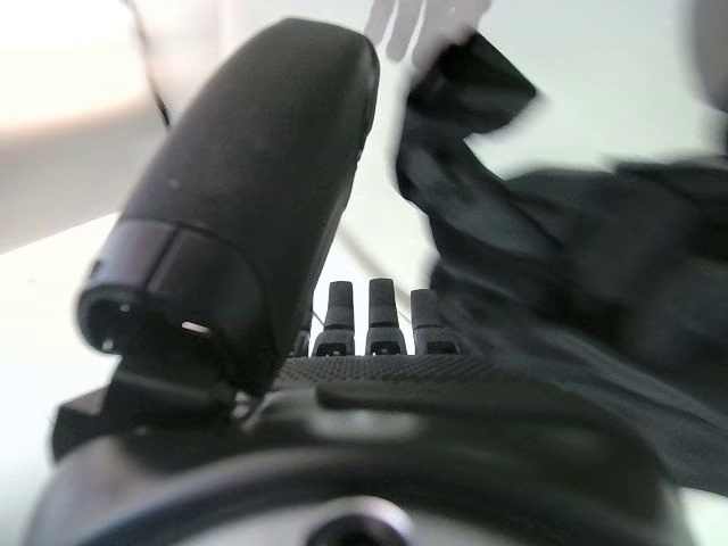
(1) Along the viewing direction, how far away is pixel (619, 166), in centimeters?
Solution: 26.2 cm
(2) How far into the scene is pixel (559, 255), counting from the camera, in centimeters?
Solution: 31.8 cm
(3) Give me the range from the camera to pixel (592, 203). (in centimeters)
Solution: 28.5 cm
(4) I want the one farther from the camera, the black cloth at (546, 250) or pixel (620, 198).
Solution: the black cloth at (546, 250)
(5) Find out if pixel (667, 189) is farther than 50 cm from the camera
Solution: nope
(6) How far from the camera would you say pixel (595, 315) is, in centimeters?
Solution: 30.1 cm
